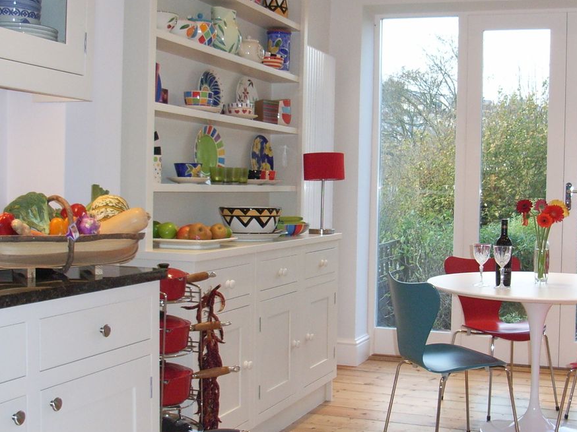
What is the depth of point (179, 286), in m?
2.420
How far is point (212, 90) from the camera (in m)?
3.561
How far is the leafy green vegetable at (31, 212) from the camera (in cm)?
209.6
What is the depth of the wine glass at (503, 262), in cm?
344.9
